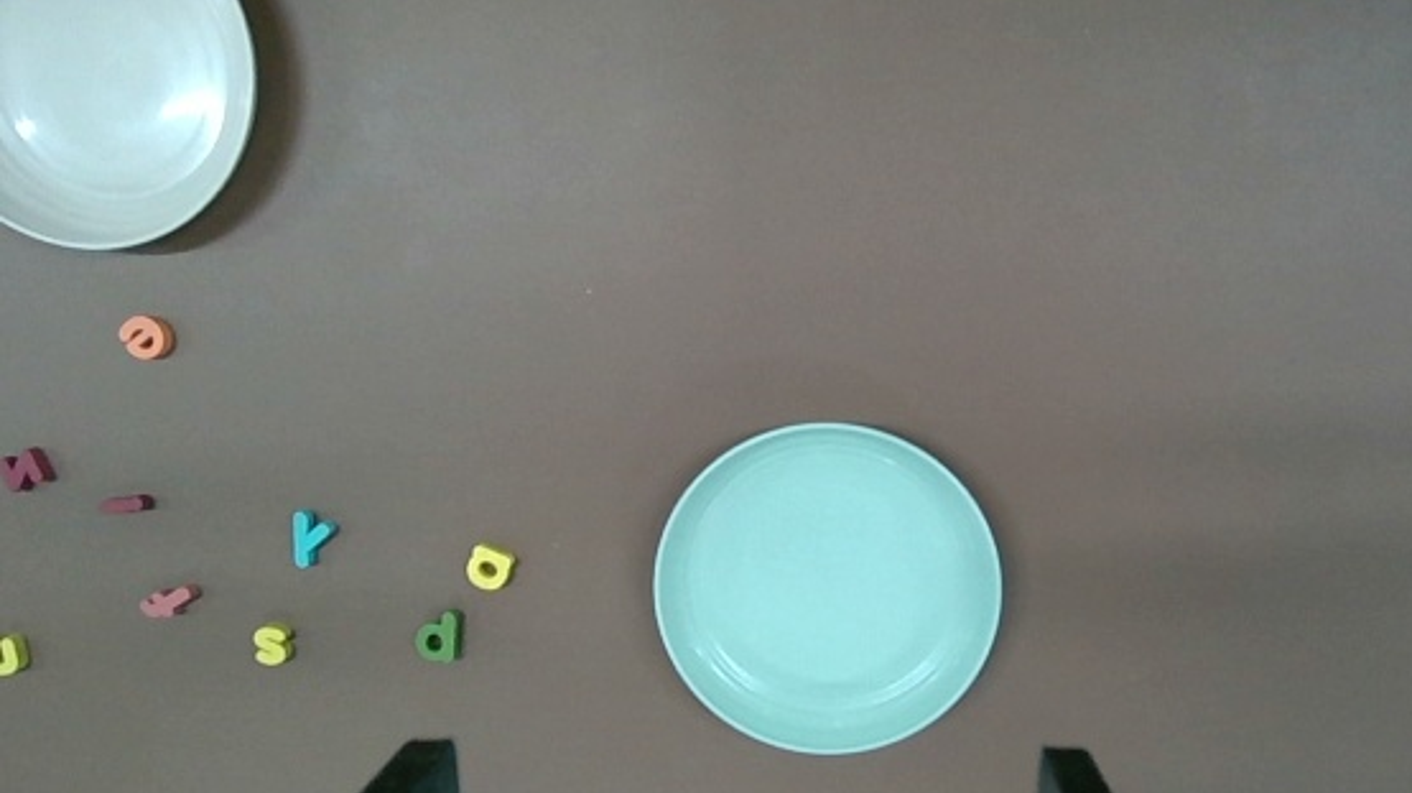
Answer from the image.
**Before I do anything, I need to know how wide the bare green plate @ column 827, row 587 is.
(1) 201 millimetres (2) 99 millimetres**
(1)

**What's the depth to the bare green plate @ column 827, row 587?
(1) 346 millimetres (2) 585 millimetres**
(2)

